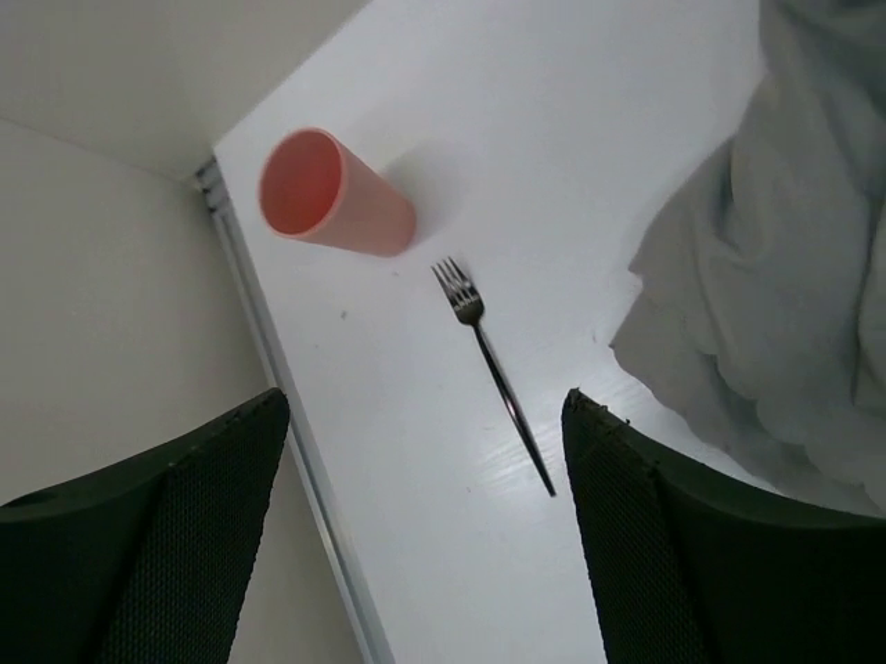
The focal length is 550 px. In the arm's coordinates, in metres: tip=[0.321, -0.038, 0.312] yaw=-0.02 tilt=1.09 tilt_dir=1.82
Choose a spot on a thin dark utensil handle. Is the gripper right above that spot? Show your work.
Thin dark utensil handle: pixel (505, 393)
Spot straight below the gripper: (612, 409)
Gap right in the image ≈ -0.086 m
Gap up in the image ≈ 0.012 m
Image right, in the arm's axes = (cos(yaw), sin(yaw)) = (cos(-0.02), sin(-0.02)) = (1.000, -0.020)
Image up, in the arm's axes = (-sin(yaw), cos(yaw)) = (0.020, 1.000)
Move = gap right × image right + gap up × image up = -0.086 × (1.000, -0.020) + 0.012 × (0.020, 1.000) = (-0.086, 0.014) m
Goal = tip + move = (0.321, -0.038) + (-0.086, 0.014) = (0.235, -0.024) m
Length of the move = √((-0.086)² + 0.014²) = 0.087 m
Lined up (within 0.02 m)? 0.087 ≥ 0.02, so no
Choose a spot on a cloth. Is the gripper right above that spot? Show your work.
Cloth: pixel (752, 331)
Spot straight below the gripper: (612, 409)
Gap right in the image ≈ 0.096 m
Gap up in the image ≈ 0.053 m
Image right, in the arm's axes = (cos(yaw), sin(yaw)) = (cos(-0.02), sin(-0.02)) = (1.000, -0.020)
Image up, in the arm's axes = (-sin(yaw), cos(yaw)) = (0.020, 1.000)
Move = gap right × image right + gap up × image up = 0.096 × (1.000, -0.020) + 0.053 × (0.020, 1.000) = (0.097, 0.051) m
Goal = tip + move = (0.321, -0.038) + (0.097, 0.051) = (0.418, 0.013) m
Length of the move = √(0.097² + 0.051²) = 0.110 m
Lined up (within 0.02 m)? 0.110 ≥ 0.02, so no
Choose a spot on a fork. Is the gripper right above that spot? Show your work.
Fork: pixel (465, 300)
Spot straight below the gripper: (612, 409)
Gap right in the image ≈ -0.122 m
Gap up in the image ≈ 0.094 m
Image right, in the arm's axes = (cos(yaw), sin(yaw)) = (cos(-0.02), sin(-0.02)) = (1.000, -0.020)
Image up, in the arm's axes = (-sin(yaw), cos(yaw)) = (0.020, 1.000)
Move = gap right × image right + gap up × image up = -0.122 × (1.000, -0.020) + 0.094 × (0.020, 1.000) = (-0.120, 0.096) m
Goal = tip + move = (0.321, -0.038) + (-0.120, 0.096) = (0.201, 0.058) m
Length of the move = √((-0.120)² + 0.096²) = 0.154 m
Lined up (within 0.02 m)? 0.154 ≥ 0.02, so no
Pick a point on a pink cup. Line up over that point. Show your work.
Pink cup: pixel (321, 197)
Spot straight below the gripper: (612, 409)
Gap right in the image ≈ -0.230 m
Gap up in the image ≈ 0.182 m
Image right, in the arm's axes = (cos(yaw), sin(yaw)) = (cos(-0.02), sin(-0.02)) = (1.000, -0.020)
Image up, in the arm's axes = (-sin(yaw), cos(yaw)) = (0.020, 1.000)
Move = gap right × image right + gap up × image up = -0.230 × (1.000, -0.020) + 0.182 × (0.020, 1.000) = (-0.226, 0.187) m
Goal = tip + move = (0.321, -0.038) + (-0.226, 0.187) = (0.095, 0.149) m
Length of the move = √((-0.226)² + 0.187²) = 0.293 m
Lined up before moving (within 0.02 m)? 0.293 ≥ 0.02, so no
